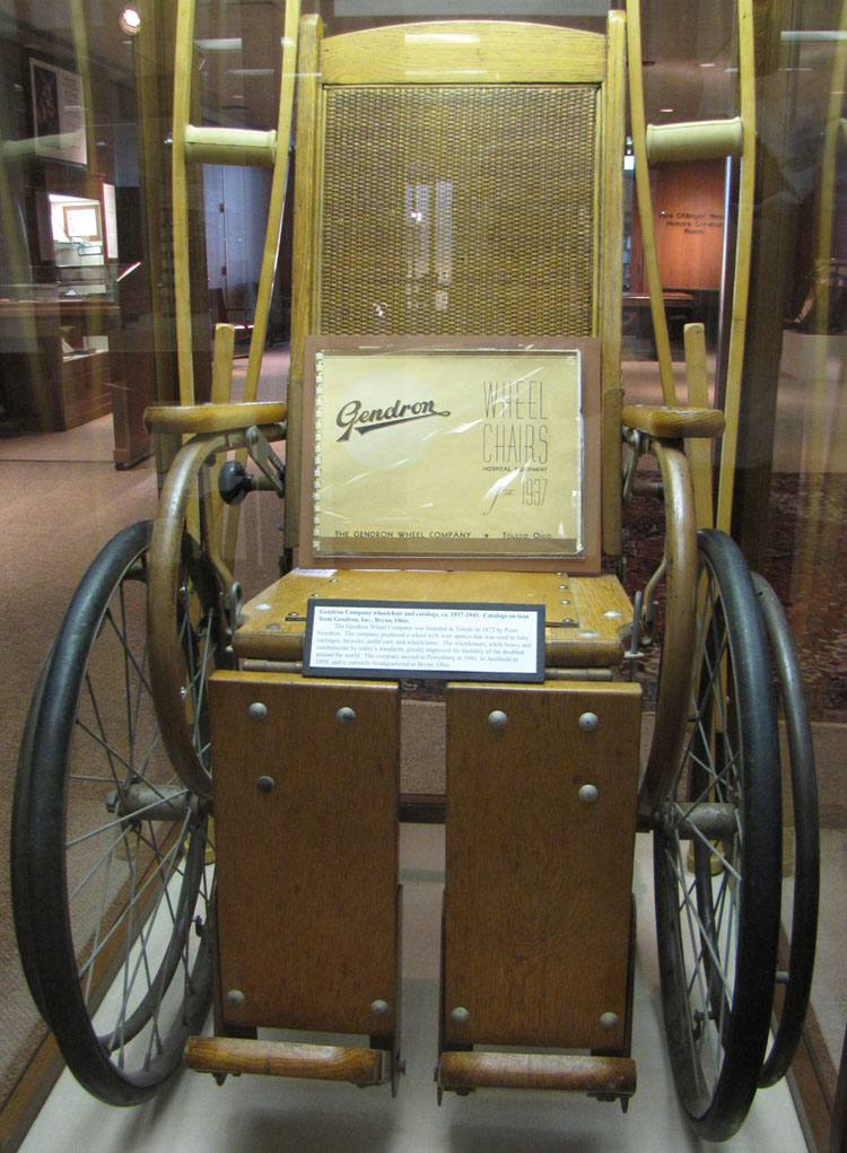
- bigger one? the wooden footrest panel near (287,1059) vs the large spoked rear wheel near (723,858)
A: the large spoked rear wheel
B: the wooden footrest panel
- A
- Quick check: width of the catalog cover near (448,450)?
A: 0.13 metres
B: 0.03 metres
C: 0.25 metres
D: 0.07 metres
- C
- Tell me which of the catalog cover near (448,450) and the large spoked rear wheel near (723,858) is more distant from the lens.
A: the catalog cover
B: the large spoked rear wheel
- A
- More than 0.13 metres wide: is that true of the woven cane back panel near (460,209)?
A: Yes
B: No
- A
